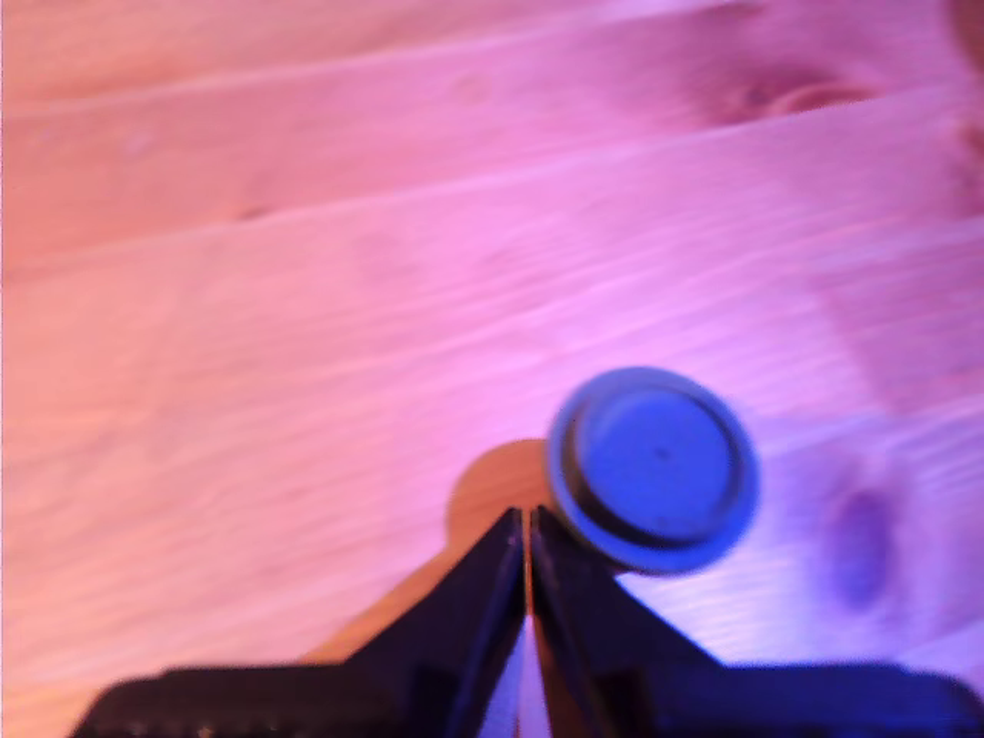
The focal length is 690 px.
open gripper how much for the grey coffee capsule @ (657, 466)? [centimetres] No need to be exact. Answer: 4
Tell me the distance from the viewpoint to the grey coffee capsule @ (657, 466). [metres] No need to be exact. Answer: 0.12
